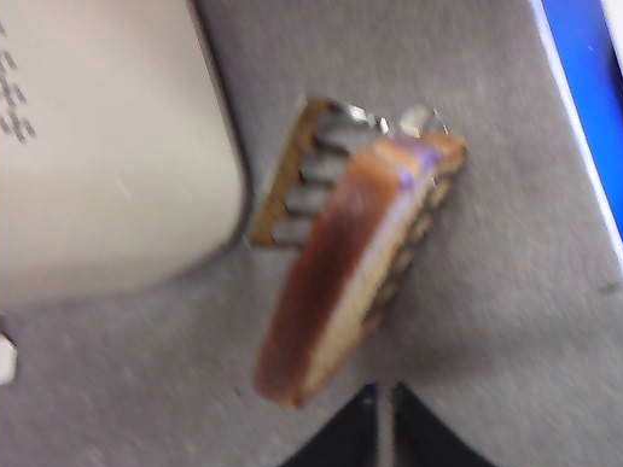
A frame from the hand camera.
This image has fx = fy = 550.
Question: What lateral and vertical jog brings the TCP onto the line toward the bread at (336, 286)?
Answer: Left by 1.5 cm, up by 1.2 cm

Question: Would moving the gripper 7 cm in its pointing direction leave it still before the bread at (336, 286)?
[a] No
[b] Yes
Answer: a

